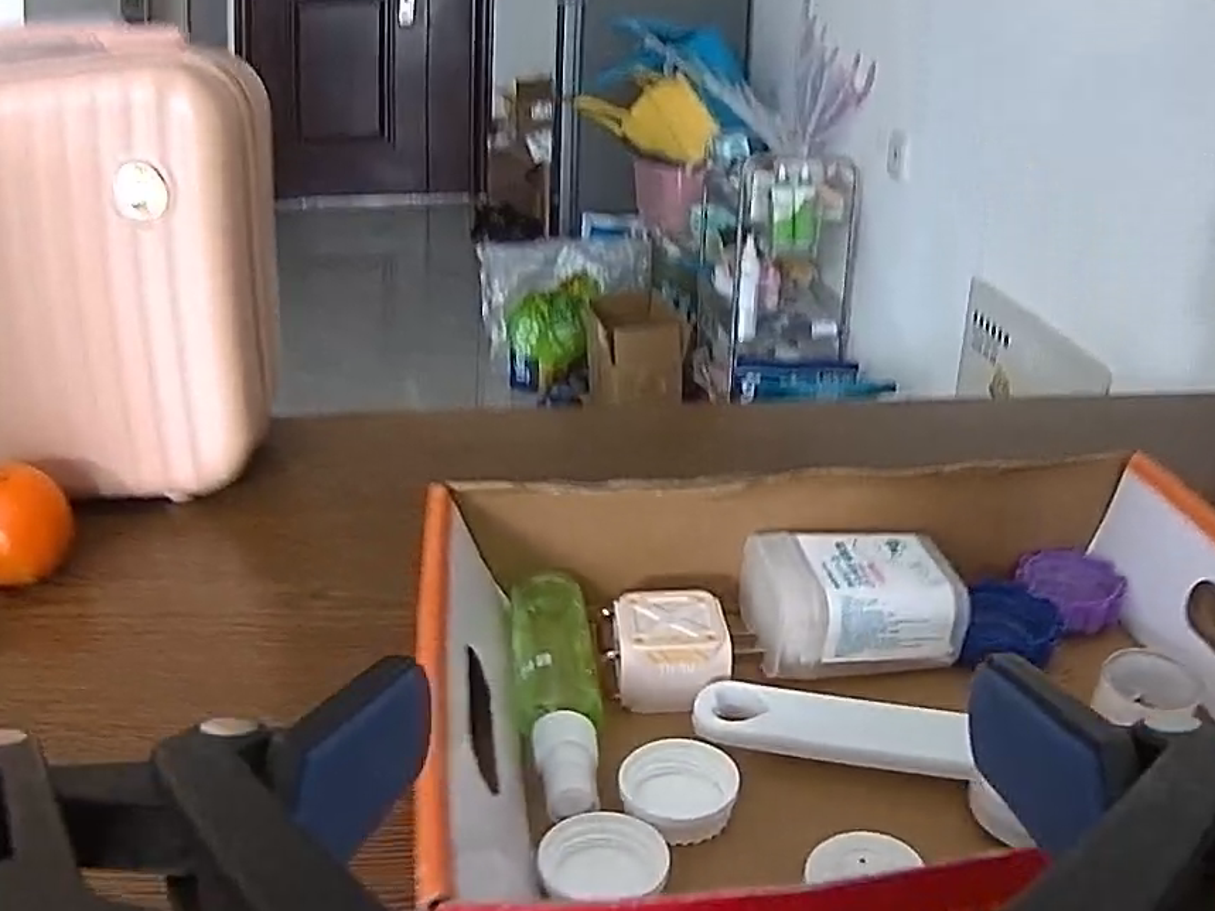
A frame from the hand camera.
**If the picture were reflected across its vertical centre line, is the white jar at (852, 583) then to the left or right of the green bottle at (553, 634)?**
Left

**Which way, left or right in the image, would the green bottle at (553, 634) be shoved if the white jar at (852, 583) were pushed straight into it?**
Left

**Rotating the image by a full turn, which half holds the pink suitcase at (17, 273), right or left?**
Left

